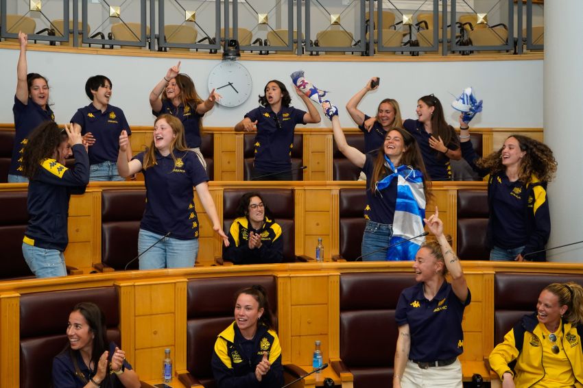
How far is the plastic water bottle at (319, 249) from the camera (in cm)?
1051.6
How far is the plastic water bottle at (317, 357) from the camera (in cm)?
764.8
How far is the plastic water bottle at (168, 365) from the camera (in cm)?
727.7
